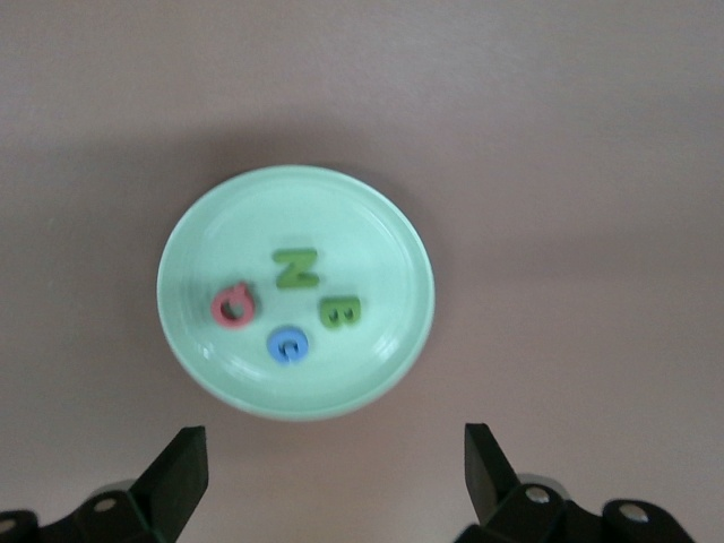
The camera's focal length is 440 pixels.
Q1. how wide the mint green plate located at x=287, y=209 is? Report lengths in centimetres. Number only.
A1. 19.6

Q2. At what distance from the camera does the mint green plate located at x=287, y=209 appear? Report lengths in centimetres. Number only.
A2. 31.2

